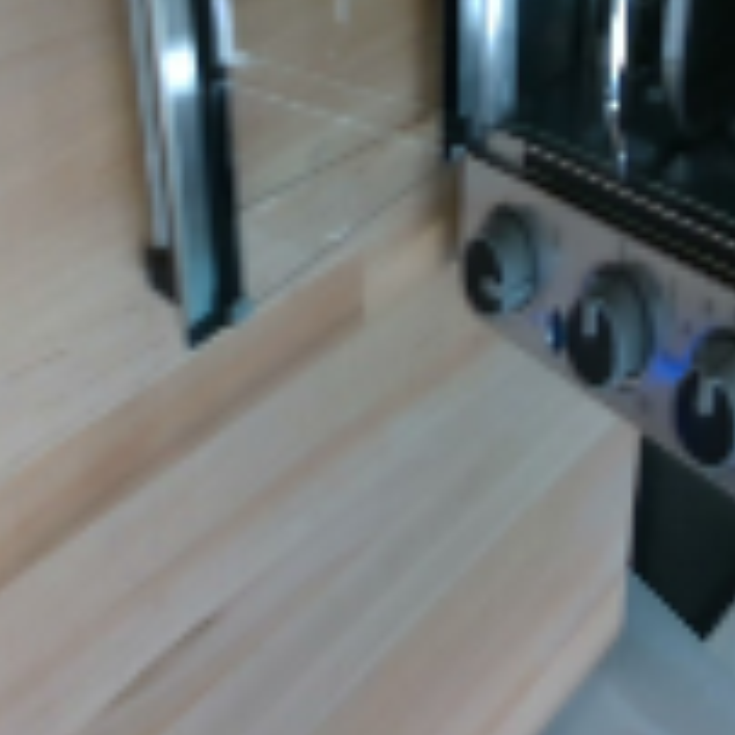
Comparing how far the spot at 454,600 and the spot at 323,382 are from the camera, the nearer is the spot at 323,382.
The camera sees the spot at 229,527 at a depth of 46.7 centimeters.
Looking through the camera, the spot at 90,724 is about 43.9 centimeters away.
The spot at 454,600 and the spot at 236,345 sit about 26.9 centimeters from each other.
